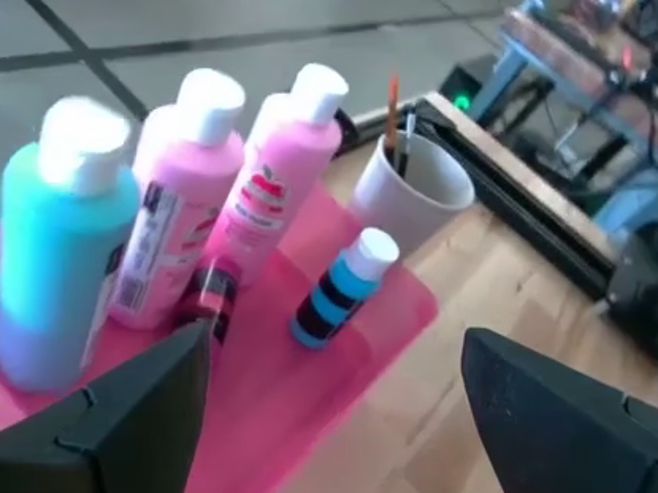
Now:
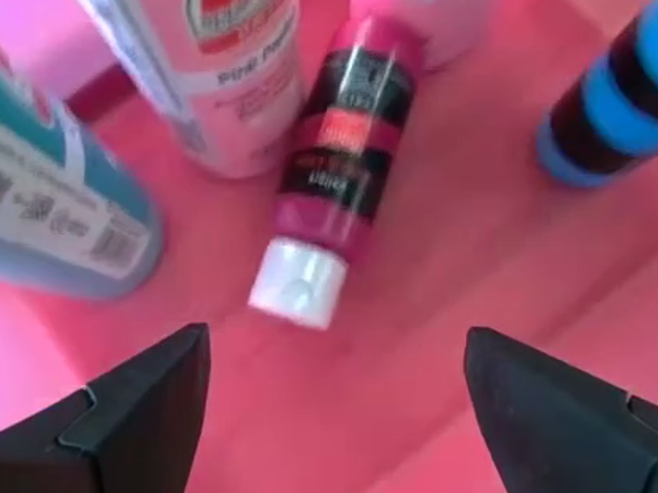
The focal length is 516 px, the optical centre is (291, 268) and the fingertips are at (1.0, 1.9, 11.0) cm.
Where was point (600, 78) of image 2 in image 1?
[317, 292]
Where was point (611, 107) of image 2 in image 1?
[323, 303]
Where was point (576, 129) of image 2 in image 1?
[309, 315]
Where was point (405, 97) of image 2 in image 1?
[234, 293]
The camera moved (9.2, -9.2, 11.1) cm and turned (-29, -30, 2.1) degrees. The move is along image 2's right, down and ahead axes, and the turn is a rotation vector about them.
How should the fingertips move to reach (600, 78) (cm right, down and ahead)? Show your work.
Match in image 1: (317, 292)
Lens distortion: small
With the camera's turn undone = (317, 292) rotated by (29, 30, -2.1) degrees = (653, -28)
Disparity in y = -28 - 78 = -106 px
Pixels from centre = -28 - 268 = -296 px
Depth = (focal length * move down - pixels from centre * move ahead) / disparity = (516 * (-9.2) - (-296) * 11.1) / (-106) = (-4747.2 - (-3285.6)) / (-106) = -1461.6 / (-106) = 13.8 cm
Right of the camera ≈ 8.4 cm
Down from the camera ≈ -5.2 cm
From the fingertips = (right, down, depth) - fingertips = (8.4, -5.2, 13.8) - (1.0, 1.9, 11.0) = (7.4, -7.1, 2.8) cm
Between the fingers? no
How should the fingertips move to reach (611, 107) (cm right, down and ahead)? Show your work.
Match in image 1: (323, 303)
Lens distortion: small
With the camera's turn undone = (323, 303) rotated by (29, 30, -2.1) degrees = (660, -13)
Disparity in y = -13 - 107 = -120 px
Pixels from centre = -13 - 268 = -281 px
Depth = (focal length * move down - pixels from centre * move ahead) / disparity = (516 * (-9.2) - (-281) * 11.1) / (-120) = (-4747.2 - (-3119.1)) / (-120) = -1628.1 / (-120) = 13.6 cm
Right of the camera = (x - centre x) * depth / focal length = (611 - 291) * 13.6 / 516 = 8.4 cm
Down from the camera = (y - centre y) * depth / focal length = (107 - 268) * 13.6 / 516 = -4.2 cm
From the fingertips = (right, down, depth) - fingertips = (8.4, -4.2, 13.6) - (1.0, 1.9, 11.0) = (7.4, -6.1, 2.6) cm
Between the fingers? no
